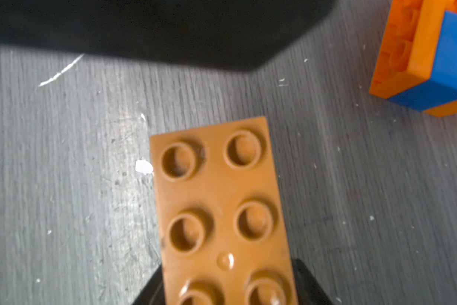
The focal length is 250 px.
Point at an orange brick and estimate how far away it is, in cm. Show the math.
Location: (228, 280)
Endpoints: (161, 249), (285, 233)
Apparent size = sqrt((285 - 161)**2 + (249 - 233)**2) = 125 px
Physical size ~ 3.0 cm
Distance = focal length * physical size / apparent size = 250 * 3.0 / 125 = 6.0 cm
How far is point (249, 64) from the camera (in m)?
0.14
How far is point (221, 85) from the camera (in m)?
0.14
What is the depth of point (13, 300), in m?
0.12
